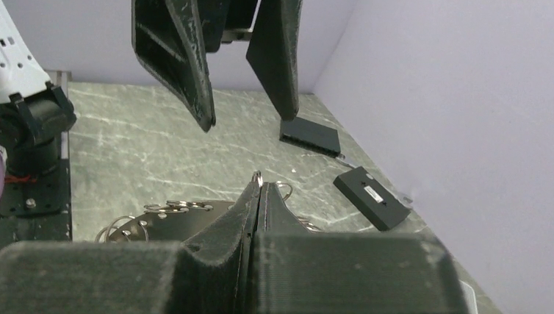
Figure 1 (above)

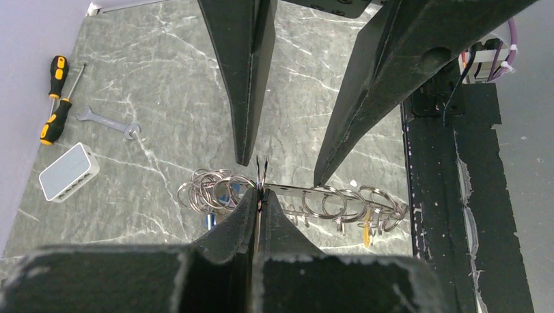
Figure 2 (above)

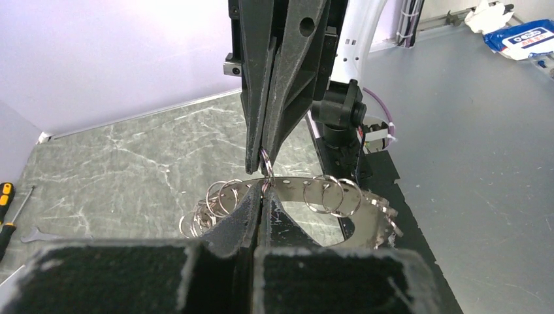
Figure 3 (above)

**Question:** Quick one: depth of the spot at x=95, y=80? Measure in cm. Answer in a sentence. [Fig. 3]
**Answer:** Relative to the camera, the spot at x=95, y=80 sits at a depth of 68.7 cm.

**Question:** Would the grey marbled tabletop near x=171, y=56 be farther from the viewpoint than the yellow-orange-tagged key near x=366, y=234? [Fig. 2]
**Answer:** yes

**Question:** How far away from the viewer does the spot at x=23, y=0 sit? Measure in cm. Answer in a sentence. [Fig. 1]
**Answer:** The camera sees the spot at x=23, y=0 at a depth of 58.2 cm.

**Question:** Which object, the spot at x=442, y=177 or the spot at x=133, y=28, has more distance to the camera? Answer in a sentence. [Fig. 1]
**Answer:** Depth comparison of the spot at x=442, y=177 and the spot at x=133, y=28: the farther is the spot at x=442, y=177.

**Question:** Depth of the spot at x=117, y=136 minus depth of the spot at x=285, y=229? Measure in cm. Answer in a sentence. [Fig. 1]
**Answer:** The depth of the spot at x=117, y=136 exceeds that of the spot at x=285, y=229 by 53.5 cm.

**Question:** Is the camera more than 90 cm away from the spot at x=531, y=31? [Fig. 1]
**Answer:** no

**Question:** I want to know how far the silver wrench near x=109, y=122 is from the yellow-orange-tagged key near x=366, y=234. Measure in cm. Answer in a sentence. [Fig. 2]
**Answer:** As the crow flies, the silver wrench near x=109, y=122 to the yellow-orange-tagged key near x=366, y=234 is 51.6 cm.

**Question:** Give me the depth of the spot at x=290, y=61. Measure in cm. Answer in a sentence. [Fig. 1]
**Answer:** The camera is separated from the spot at x=290, y=61 by 19.6 cm.

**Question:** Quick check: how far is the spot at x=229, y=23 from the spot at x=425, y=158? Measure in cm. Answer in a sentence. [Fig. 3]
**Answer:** The direct distance between the spot at x=229, y=23 and the spot at x=425, y=158 works out to 50.6 cm.

